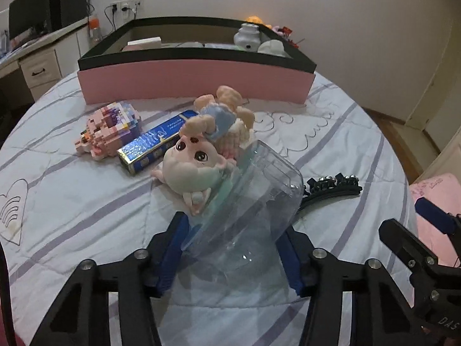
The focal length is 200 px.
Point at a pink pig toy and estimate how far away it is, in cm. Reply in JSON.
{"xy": [194, 167], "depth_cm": 10.9}
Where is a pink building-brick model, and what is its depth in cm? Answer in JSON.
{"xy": [112, 126], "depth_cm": 13.3}
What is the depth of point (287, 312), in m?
0.084
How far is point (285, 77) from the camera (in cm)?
19.7
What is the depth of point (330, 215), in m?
0.129
